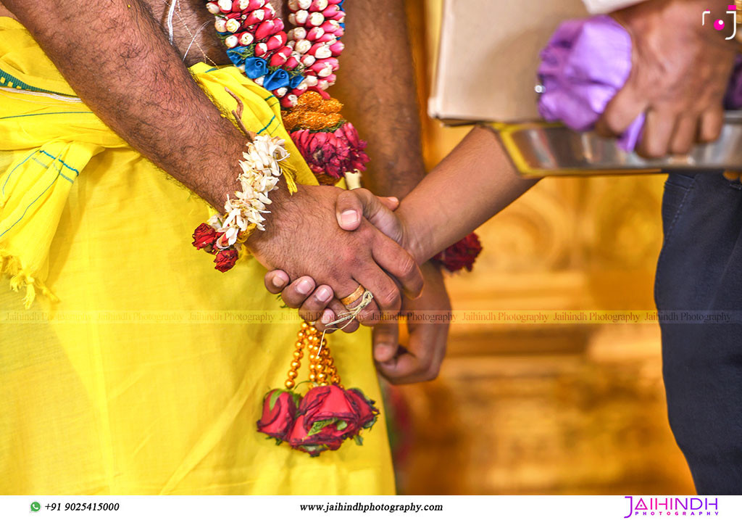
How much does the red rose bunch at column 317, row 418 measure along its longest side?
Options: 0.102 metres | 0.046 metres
0.102 metres

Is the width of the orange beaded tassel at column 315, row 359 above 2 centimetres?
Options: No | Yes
Yes

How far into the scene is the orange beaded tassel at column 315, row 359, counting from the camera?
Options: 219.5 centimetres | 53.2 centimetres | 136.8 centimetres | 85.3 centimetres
85.3 centimetres

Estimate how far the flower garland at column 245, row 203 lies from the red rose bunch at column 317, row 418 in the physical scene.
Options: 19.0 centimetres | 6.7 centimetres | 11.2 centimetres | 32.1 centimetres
19.0 centimetres

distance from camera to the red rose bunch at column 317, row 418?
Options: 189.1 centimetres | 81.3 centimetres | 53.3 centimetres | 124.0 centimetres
81.3 centimetres

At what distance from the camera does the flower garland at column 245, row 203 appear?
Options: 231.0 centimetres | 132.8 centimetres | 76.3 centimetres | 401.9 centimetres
76.3 centimetres

